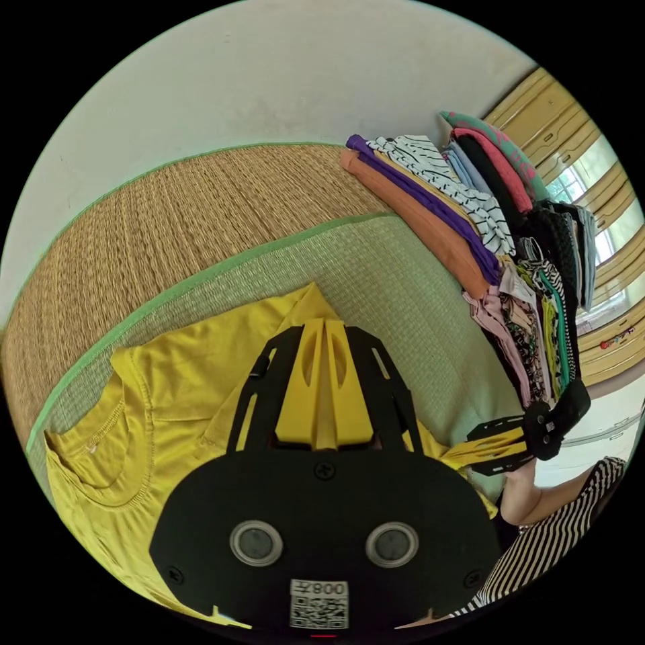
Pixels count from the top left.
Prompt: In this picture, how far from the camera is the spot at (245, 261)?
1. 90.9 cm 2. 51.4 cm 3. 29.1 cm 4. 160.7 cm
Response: 3

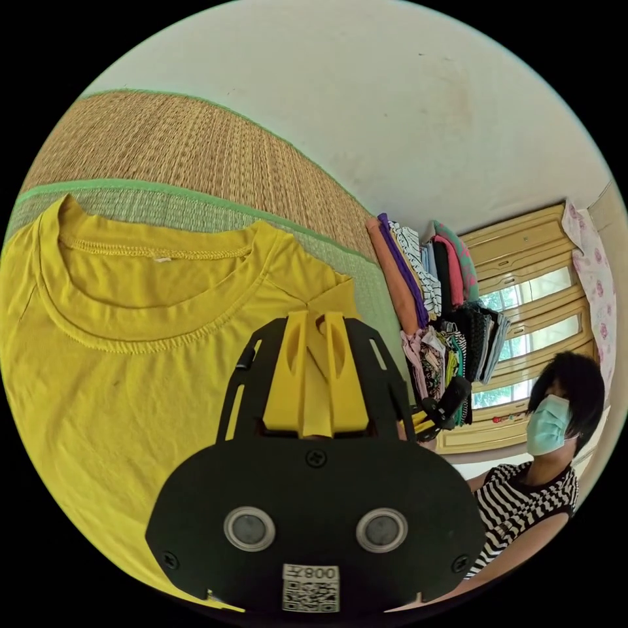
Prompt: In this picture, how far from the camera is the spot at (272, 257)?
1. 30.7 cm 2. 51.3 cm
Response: 1

